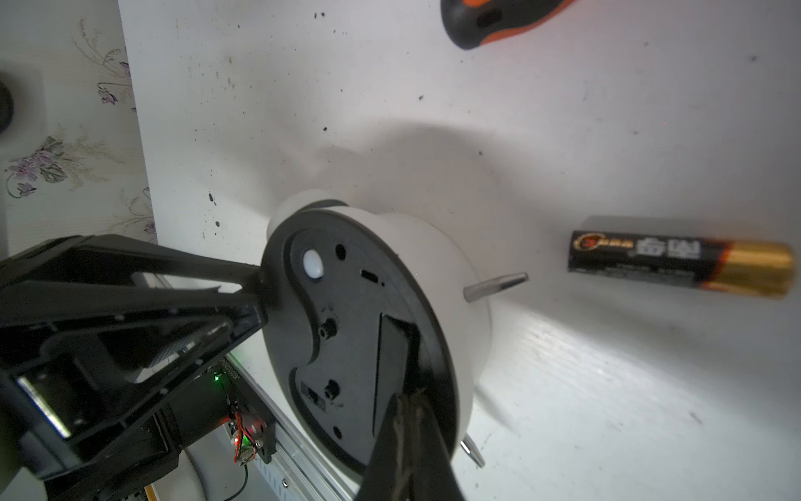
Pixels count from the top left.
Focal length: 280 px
The approach-axis offset between the TCP and the orange-and-black screwdriver at <479, 21> is 0.05 m.
With respect to the gripper tips, the lateral displacement of the battery at <618, 254> is 0.07 m to the right.
To center the orange-and-black screwdriver at <479, 21> on the tool axis, the gripper moves 0.02 m to the right and 0.11 m up.
To point straight at the battery at <618, 254>, the robot's hand shifts in its camera picture up.
In this image, the depth of the battery at <618, 254> is roughly 0.09 m.
